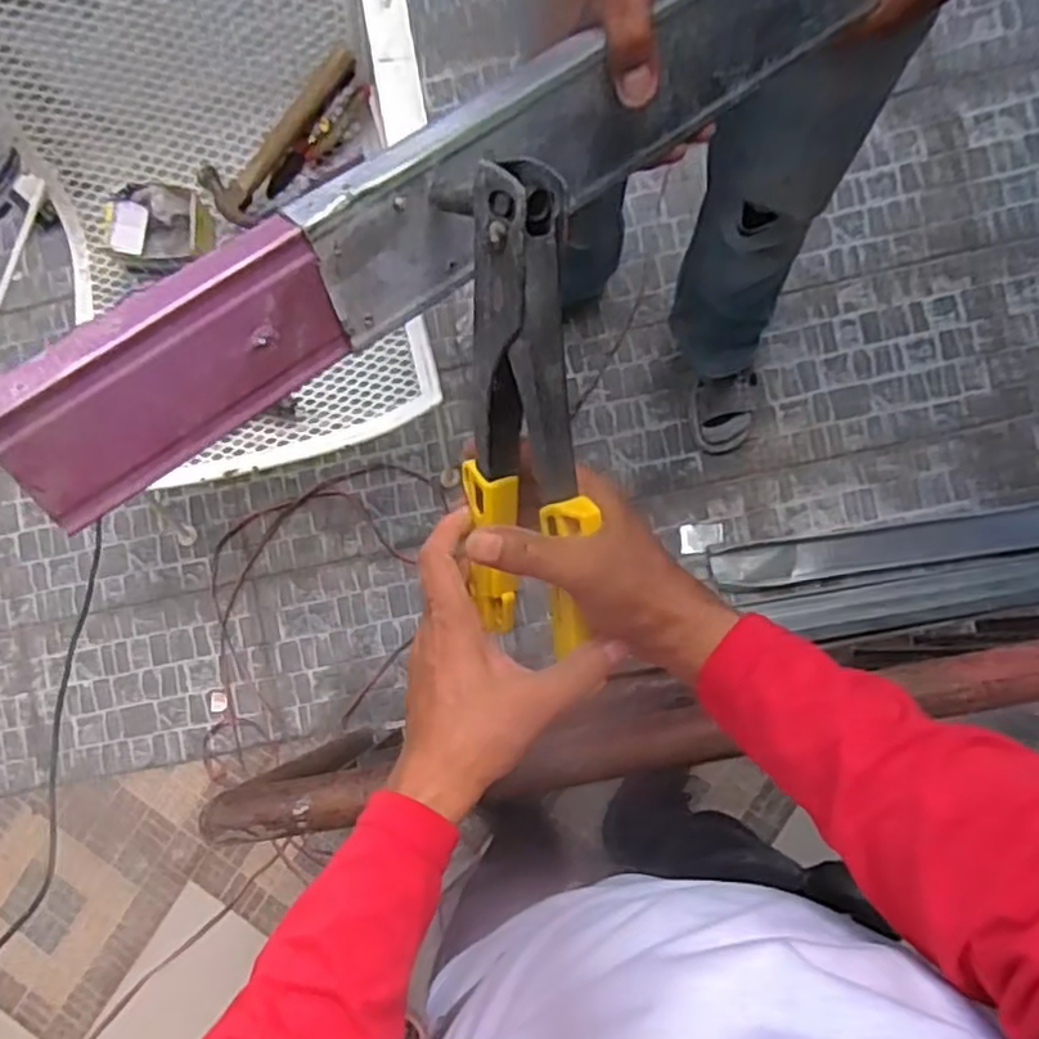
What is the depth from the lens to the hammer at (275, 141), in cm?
109.2
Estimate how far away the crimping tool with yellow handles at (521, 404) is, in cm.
39.5
